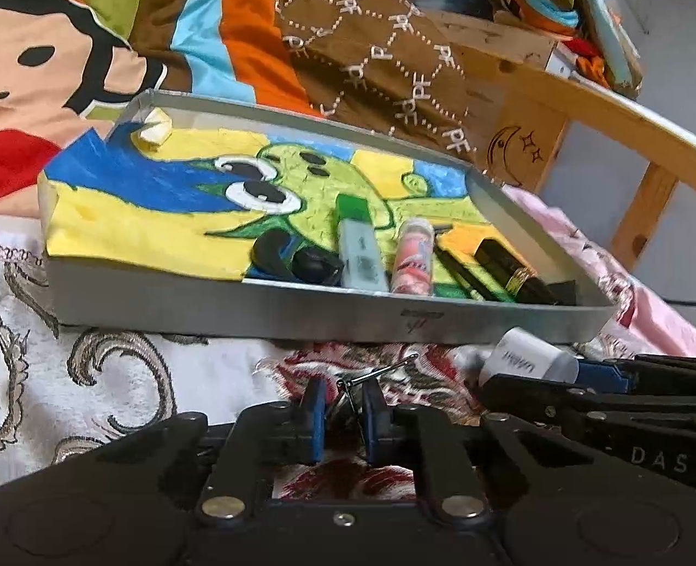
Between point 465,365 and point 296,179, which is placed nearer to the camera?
point 465,365

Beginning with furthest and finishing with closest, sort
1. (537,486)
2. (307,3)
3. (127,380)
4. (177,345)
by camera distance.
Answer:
(307,3) > (177,345) > (127,380) > (537,486)

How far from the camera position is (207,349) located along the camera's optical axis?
0.561 feet

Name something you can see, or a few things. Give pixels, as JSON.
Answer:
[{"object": "thin wire clip", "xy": [372, 373]}]

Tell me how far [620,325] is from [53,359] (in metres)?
0.399

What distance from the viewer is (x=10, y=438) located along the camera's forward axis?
0.097 meters

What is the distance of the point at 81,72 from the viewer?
0.268m

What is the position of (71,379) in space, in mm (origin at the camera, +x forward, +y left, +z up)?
(136, 113, -39)

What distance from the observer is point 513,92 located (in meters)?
0.580

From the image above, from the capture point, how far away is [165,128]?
311mm

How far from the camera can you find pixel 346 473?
0.140 metres

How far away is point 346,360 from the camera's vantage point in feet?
0.633

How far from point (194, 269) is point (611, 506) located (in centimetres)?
15.5

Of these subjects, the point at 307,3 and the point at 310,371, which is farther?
the point at 307,3

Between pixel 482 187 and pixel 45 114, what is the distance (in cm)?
42.3

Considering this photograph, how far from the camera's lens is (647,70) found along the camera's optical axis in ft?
6.370

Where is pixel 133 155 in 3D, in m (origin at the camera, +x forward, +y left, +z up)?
(0.242, 0.146, 0.088)

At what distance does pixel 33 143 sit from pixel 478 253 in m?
0.339
